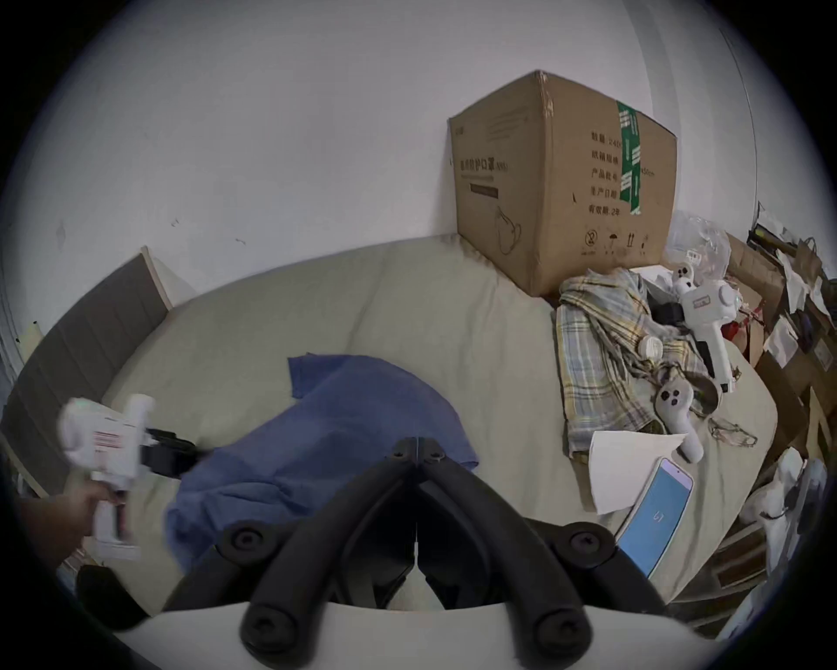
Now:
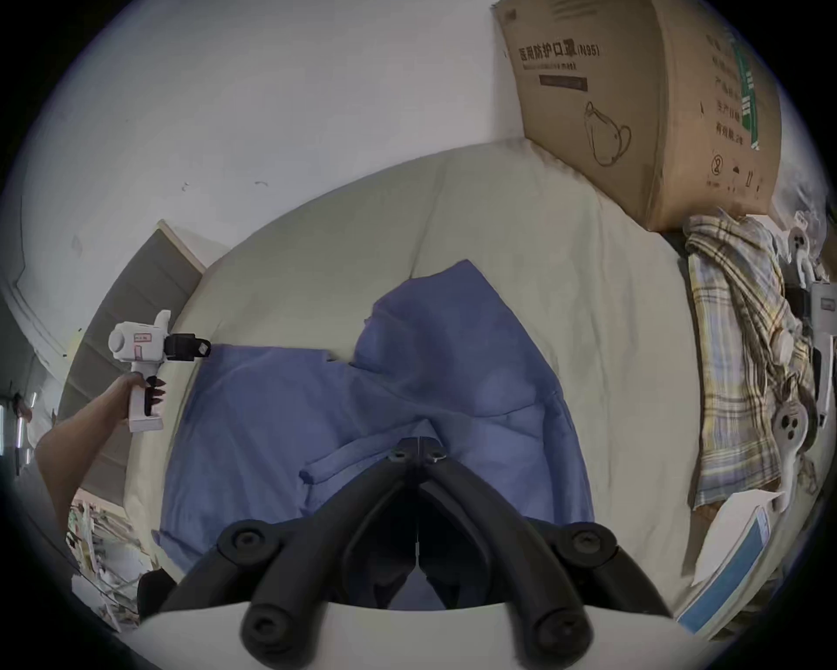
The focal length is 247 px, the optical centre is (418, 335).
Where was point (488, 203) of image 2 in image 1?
[415, 284]
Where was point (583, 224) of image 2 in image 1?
[479, 298]
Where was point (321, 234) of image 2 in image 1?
[288, 296]
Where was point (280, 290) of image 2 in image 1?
[253, 332]
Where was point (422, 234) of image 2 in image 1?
[366, 304]
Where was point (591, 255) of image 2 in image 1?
[479, 317]
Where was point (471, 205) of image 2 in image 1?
[403, 286]
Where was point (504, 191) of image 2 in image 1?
[428, 277]
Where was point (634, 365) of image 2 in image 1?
[500, 376]
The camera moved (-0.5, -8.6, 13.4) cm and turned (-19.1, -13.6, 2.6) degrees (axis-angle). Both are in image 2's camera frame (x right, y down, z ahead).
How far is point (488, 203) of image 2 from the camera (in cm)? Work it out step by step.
Same point in image 1: (415, 284)
Lens distortion: too large to triangulate
Depth ~ 38.2 cm
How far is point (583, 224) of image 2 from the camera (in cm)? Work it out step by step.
Same point in image 1: (479, 298)
Lens distortion: too large to triangulate
Depth ~ 28.9 cm
